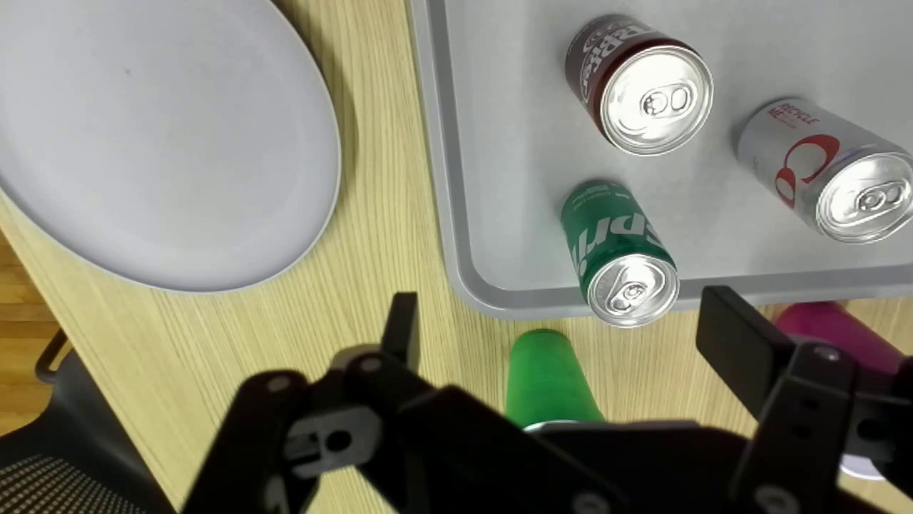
**In top-left-origin pixel coordinates, would checking whether the y of the silver can at (832, 168) is below the y of the Sprite can at (619, 255) numerically return true?**
Yes

**To make the Sprite can at (619, 255) bump the silver can at (832, 168) by a sideways shove, should the shove go rightward or leftward, as the camera sees it?**
Rightward

**To slide the Sprite can at (619, 255) toward the centre of the photo, which side of it should I push, left or right?**
Right

